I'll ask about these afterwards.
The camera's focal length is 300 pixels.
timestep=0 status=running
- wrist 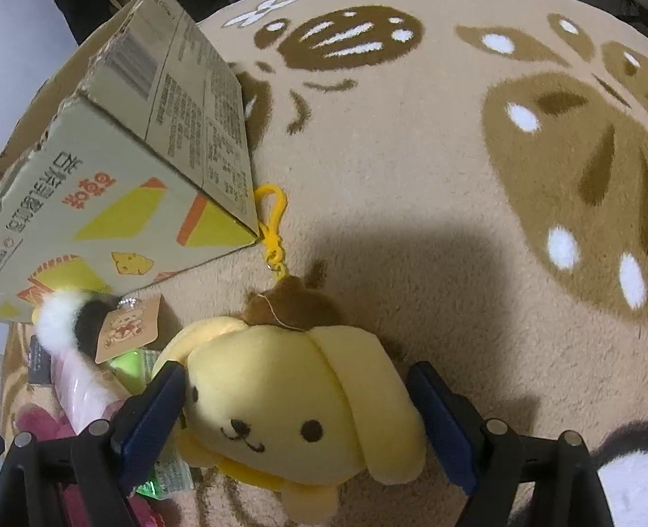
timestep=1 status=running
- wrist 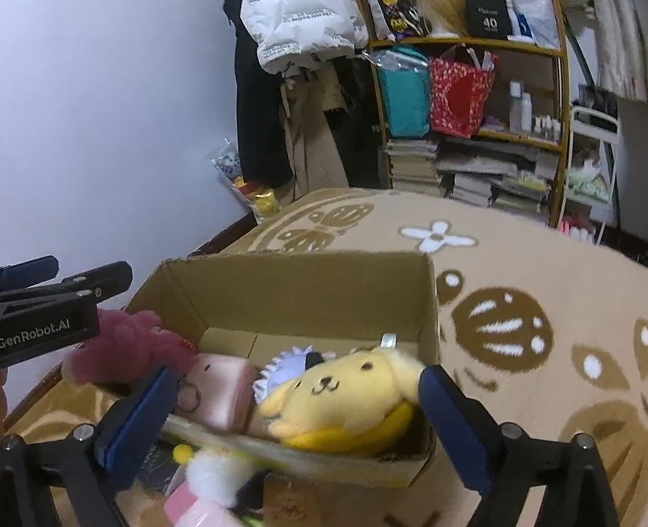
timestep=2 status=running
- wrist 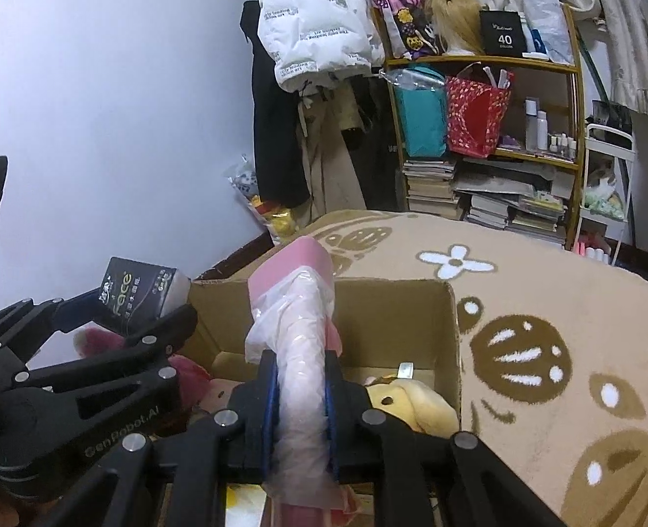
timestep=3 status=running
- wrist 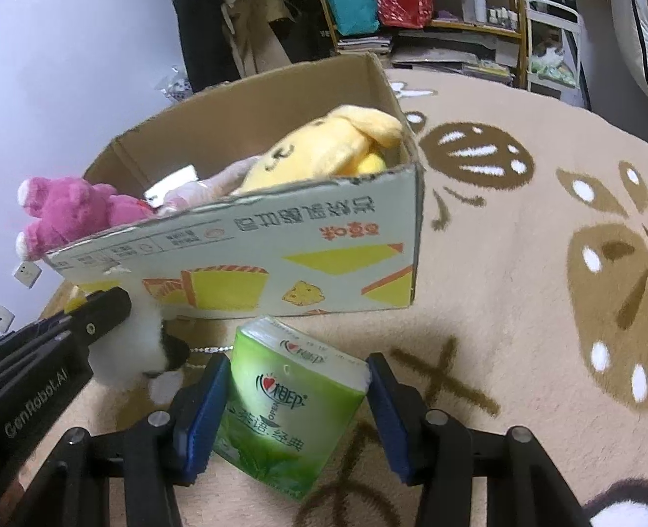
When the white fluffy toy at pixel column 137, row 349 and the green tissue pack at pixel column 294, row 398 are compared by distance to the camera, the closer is the green tissue pack.
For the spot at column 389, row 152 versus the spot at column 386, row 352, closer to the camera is the spot at column 389, row 152.
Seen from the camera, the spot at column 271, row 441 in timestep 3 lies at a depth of 98 mm.
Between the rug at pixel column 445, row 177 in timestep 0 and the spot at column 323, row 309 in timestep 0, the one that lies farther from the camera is the rug at pixel column 445, row 177 in timestep 0.
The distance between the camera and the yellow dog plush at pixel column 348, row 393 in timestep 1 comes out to 145 mm.
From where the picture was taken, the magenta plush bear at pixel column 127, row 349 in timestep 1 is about 177 mm away.
